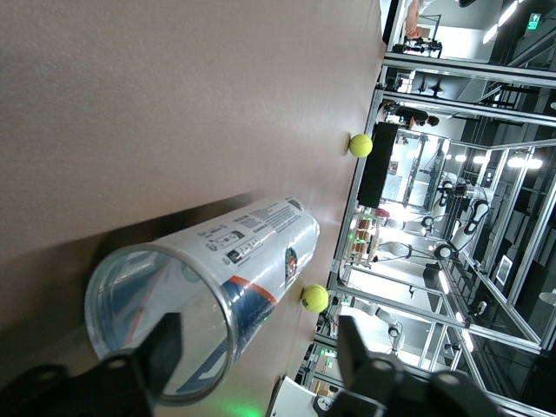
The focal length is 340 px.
the can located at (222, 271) left/right of gripper - Left.
the can depth (from camera) - 15.7 cm.
